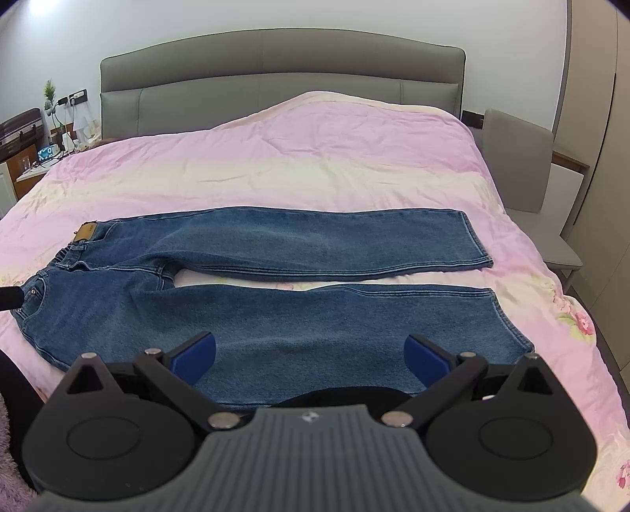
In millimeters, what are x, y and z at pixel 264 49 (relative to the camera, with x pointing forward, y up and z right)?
(1091, 1011, -238)

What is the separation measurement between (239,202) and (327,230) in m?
0.224

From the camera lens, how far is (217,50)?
110.3cm

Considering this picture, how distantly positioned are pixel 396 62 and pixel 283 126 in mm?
641

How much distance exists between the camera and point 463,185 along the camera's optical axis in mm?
723

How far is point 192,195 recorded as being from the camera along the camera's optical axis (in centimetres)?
67.6

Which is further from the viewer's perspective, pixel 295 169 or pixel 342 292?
pixel 295 169

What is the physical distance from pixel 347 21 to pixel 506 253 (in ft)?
4.334

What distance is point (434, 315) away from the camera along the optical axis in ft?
1.370

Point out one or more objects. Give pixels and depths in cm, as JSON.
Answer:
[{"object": "grey chair", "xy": [528, 166], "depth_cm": 98.3}, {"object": "jeans", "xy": [299, 322], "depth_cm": 40.3}]

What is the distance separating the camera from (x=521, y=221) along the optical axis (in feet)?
3.366

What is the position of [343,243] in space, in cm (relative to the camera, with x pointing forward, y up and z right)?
(54.5, 4.0, 5.2)

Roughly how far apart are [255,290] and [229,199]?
33.1 centimetres

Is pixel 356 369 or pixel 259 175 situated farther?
pixel 259 175

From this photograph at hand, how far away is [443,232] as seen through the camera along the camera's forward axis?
58.3 centimetres

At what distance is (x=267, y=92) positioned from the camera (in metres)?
1.173

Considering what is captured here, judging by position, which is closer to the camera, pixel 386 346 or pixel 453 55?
pixel 386 346

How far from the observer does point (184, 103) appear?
1207 millimetres
